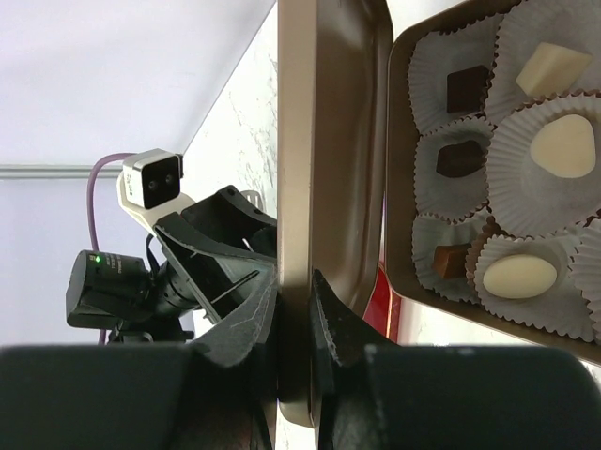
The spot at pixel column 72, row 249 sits 37.9 in from the camera.
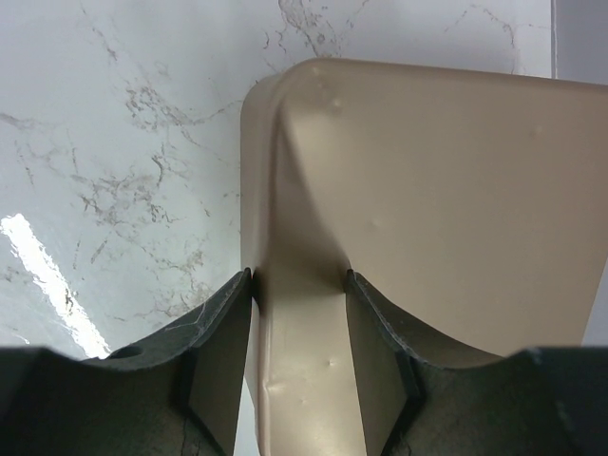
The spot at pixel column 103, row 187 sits 6.7 in from the camera.
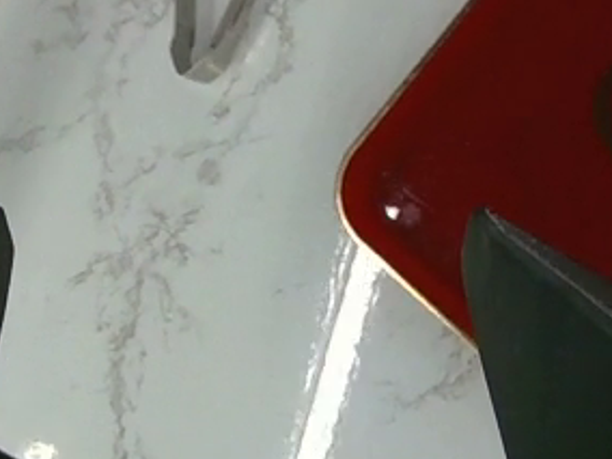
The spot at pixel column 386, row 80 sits 14.9 in from the camera.
